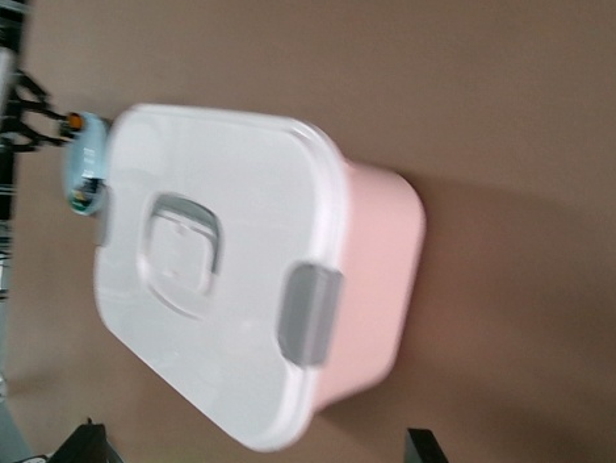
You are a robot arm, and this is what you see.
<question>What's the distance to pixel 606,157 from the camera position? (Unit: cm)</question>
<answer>34.4</answer>
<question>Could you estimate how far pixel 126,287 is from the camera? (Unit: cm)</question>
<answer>50.0</answer>
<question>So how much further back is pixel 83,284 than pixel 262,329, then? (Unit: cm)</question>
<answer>61.4</answer>
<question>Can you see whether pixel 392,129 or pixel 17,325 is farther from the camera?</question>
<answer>pixel 17,325</answer>
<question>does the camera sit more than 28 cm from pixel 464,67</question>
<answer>yes</answer>
